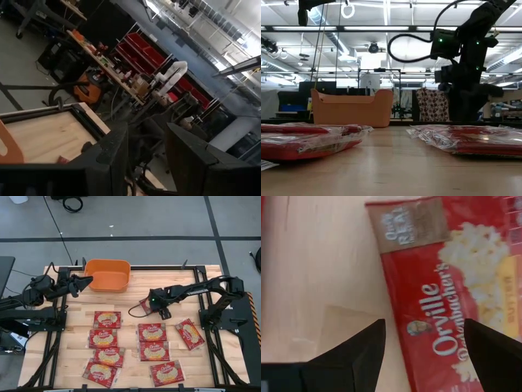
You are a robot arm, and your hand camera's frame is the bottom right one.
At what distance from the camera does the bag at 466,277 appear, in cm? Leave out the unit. 12.7
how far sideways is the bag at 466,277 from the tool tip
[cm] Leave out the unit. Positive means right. 3.0
